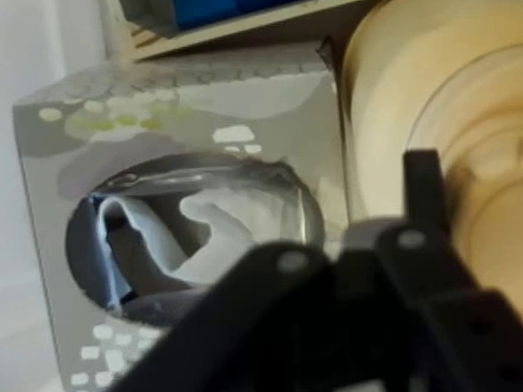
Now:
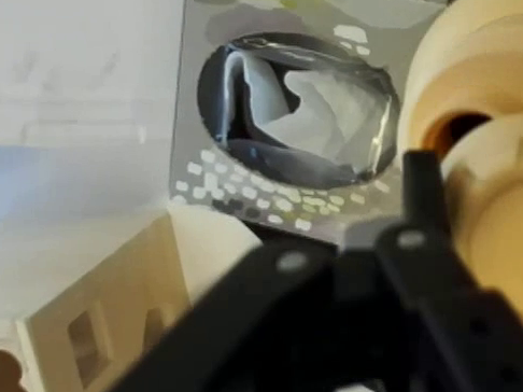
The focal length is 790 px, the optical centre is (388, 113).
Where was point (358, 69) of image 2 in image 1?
[253, 170]
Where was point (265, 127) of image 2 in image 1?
[174, 271]
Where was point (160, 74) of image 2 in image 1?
out of view
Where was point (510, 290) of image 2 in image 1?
moved
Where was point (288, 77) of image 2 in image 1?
[183, 204]
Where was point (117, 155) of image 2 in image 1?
out of view
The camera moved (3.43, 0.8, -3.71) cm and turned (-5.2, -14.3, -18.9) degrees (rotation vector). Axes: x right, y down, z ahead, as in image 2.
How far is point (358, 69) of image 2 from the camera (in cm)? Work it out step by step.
In image 1: (253, 170)
Lens distortion: small
Without the rotation = (253, 170) rotated by (5.2, 14.3, 18.9) degrees = (449, 85)
Shift in x = 449 - 358 = 91 px
Pixels from centre = 449 - 388 = 61 px
Depth = (focal length * move right - pixels from centre * move ahead) / shift = (790 * 3.43 - 61 * (-3.71)) / 91 = (2709.7 - (-226.31)) / 91 = 2936.01 / 91 = 32.3 cm
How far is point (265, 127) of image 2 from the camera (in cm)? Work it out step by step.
In image 1: (174, 271)
Lens distortion: small
Without the rotation = (174, 271) rotated by (5.2, 14.3, 18.9) degrees = (348, 151)
Shift in x = 348 - 265 = 83 px
Pixels from centre = 348 - 388 = -40 px
Depth = (focal length * move right - pixels from centre * move ahead) / shift = (790 * 3.43 - (-40) * (-3.71)) / 83 = (2709.7 - 148.4) / 83 = 2561.3 / 83 = 30.9 cm
